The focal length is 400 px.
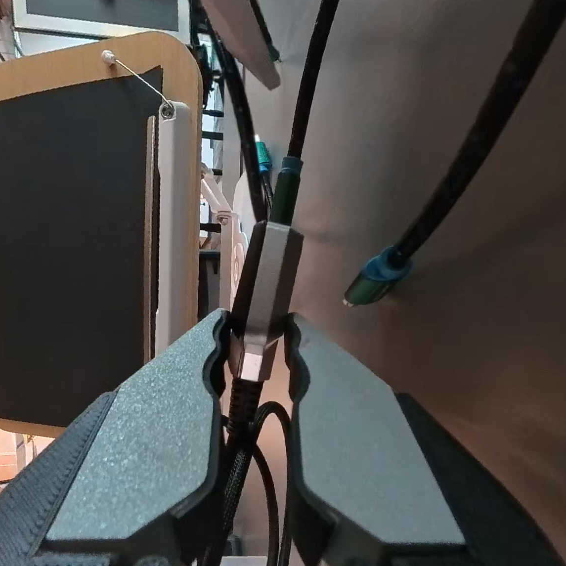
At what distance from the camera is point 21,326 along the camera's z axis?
34.9 centimetres

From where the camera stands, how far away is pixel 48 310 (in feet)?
1.117

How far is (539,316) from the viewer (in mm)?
106

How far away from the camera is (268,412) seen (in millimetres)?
157

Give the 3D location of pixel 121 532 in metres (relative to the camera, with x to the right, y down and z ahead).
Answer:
(-0.026, 0.041, 0.056)

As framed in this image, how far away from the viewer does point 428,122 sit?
0.162 meters

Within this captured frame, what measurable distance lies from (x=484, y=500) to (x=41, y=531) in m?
0.076

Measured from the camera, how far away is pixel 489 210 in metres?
0.128

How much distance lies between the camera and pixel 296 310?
11.33 inches

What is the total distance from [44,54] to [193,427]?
42.0cm

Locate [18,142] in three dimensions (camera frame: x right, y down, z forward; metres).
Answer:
(-0.238, -0.118, 0.370)

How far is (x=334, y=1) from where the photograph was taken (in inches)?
6.17

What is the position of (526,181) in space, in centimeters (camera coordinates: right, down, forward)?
(6.4, -2.4, 11.7)

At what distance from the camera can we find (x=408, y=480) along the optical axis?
0.228 feet
